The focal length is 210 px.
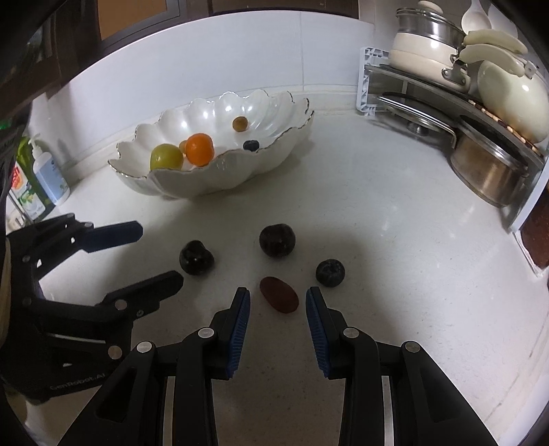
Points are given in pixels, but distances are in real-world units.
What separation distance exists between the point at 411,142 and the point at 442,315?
0.335 m

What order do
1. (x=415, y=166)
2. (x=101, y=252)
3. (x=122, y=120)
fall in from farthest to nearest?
1. (x=122, y=120)
2. (x=415, y=166)
3. (x=101, y=252)

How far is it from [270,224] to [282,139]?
0.263 feet

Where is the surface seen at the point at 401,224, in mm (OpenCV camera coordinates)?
(128, -12, 191)

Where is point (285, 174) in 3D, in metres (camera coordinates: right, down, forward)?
(0.009, -0.075, 0.252)

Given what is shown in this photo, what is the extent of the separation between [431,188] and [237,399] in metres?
0.316

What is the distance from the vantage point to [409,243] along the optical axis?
0.576 ft

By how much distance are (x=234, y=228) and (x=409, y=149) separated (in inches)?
12.83

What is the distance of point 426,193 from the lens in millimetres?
222

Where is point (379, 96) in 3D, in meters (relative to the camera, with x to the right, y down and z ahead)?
(0.184, -0.252, 0.288)

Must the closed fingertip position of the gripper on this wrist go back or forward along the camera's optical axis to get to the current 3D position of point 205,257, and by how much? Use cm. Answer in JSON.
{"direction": "forward", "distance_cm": 2.8}

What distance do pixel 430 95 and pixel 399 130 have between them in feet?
0.658

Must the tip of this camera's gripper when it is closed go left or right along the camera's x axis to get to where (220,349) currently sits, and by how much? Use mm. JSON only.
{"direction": "left", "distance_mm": 23}

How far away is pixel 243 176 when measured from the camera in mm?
197

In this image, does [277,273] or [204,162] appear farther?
[204,162]

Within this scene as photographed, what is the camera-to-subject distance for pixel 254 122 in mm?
324

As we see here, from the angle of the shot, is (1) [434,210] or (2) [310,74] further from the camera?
(2) [310,74]

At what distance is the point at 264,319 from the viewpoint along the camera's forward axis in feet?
0.468

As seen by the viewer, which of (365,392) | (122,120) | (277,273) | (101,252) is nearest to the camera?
(365,392)

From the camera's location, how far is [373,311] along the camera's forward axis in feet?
0.456

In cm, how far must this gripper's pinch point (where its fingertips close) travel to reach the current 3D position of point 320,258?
5.8

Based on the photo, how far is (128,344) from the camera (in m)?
0.072

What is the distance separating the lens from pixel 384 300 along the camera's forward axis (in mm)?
144

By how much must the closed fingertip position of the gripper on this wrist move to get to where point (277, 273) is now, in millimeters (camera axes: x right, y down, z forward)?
(-1, -6, 37)

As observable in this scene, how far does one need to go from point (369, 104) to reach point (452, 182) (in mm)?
259

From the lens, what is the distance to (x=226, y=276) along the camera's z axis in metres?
0.167
